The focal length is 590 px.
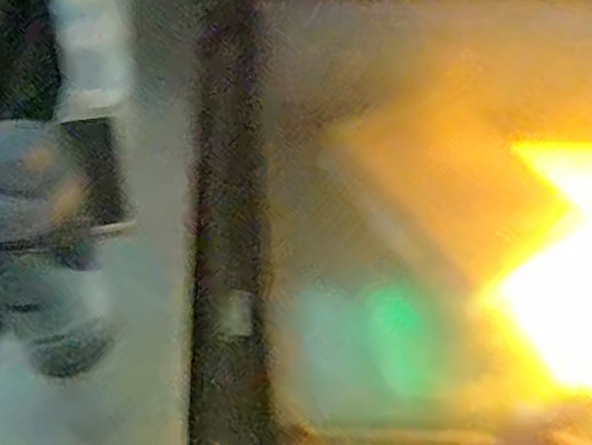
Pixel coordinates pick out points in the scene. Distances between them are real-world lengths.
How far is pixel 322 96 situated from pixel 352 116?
0.087 metres

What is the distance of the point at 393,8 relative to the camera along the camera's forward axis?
1.121 meters

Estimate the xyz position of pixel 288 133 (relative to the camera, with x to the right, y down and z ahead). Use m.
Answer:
(-0.019, -0.190, 1.254)

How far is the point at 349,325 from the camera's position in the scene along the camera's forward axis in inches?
72.50

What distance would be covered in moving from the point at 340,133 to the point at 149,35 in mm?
679

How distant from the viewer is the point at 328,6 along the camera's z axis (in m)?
1.070

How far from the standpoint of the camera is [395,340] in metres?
1.796

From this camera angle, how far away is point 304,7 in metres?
1.059

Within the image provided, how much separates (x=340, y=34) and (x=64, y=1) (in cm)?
64.1

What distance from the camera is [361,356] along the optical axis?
1821 mm

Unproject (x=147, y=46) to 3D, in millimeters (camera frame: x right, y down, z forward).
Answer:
(-174, -207, 659)

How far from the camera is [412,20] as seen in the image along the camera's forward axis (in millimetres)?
1142

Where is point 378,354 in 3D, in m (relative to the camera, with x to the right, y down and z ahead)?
(0.231, 0.380, 1.813)

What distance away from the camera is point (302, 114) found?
1.225m

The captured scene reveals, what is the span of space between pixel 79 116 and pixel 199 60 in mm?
168

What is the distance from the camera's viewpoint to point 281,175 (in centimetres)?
129.7

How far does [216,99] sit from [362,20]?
0.462m

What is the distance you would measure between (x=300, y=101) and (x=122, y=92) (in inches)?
21.79
